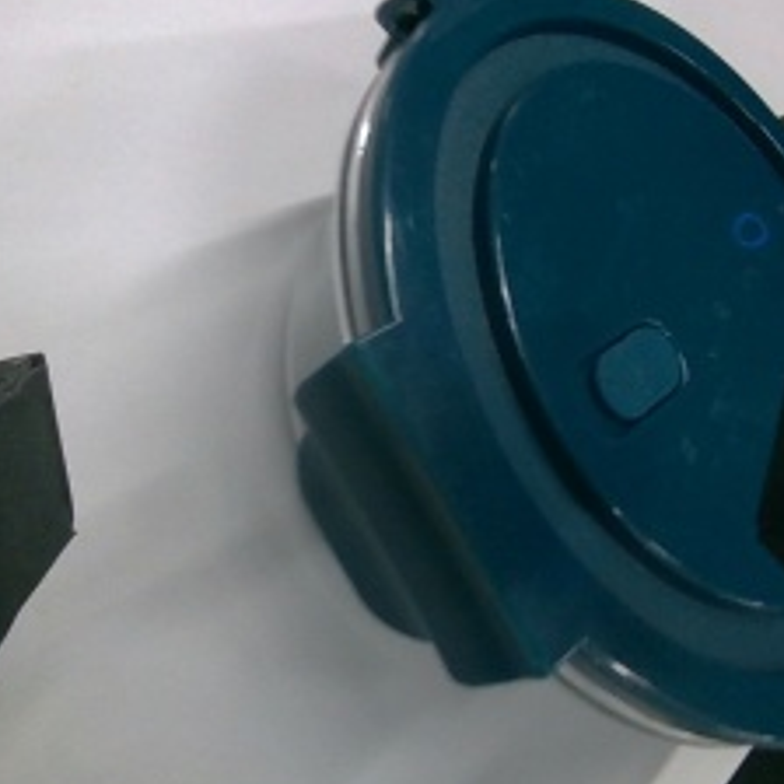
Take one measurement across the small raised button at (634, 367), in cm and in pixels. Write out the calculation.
Actual size ≈ 1.2 cm
Edge pixels: (617, 344), (661, 403)
Size in pixels = √((661 - 617)² + (403 - 344)²) = 74 px
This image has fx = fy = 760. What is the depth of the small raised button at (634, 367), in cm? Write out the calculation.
Distance = focal length · actual size / size in pixels = 760 · 1.2 / 74 = 12.3 cm
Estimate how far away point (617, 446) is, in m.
0.115
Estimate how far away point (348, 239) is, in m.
0.109
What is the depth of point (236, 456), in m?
0.159
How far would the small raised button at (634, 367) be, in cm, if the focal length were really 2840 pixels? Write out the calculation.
Distance = focal length · actual size / size in pixels = 2840 · 1.2 / 74 = 46.1 cm
